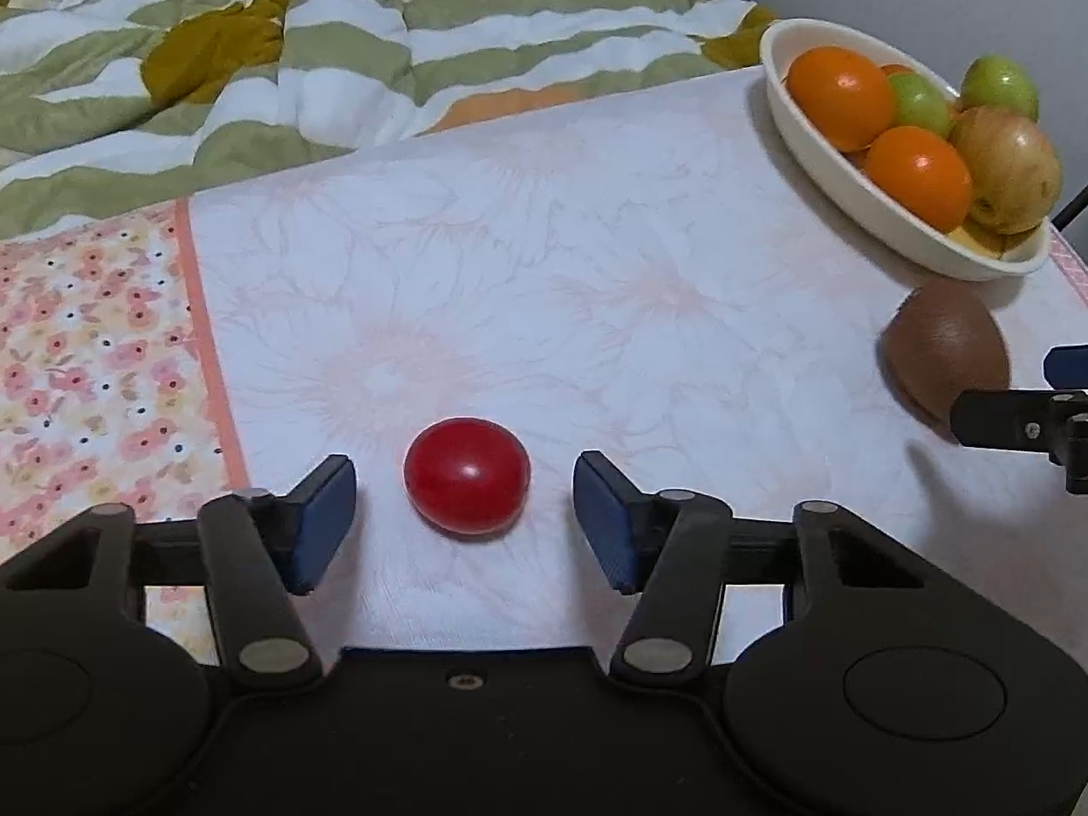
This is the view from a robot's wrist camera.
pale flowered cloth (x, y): x=556, y=281
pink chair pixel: Not in this picture
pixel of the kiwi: x=944, y=346
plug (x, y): Not in the image
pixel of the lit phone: Not in the image
